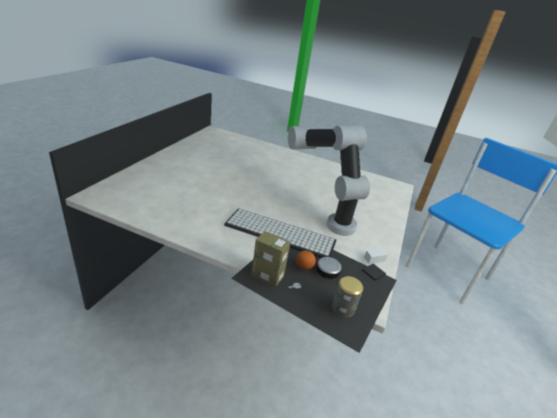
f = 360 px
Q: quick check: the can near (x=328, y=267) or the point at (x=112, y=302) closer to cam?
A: can near (x=328, y=267)
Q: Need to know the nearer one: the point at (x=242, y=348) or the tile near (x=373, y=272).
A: tile near (x=373, y=272)
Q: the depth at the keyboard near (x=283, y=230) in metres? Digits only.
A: 1.43
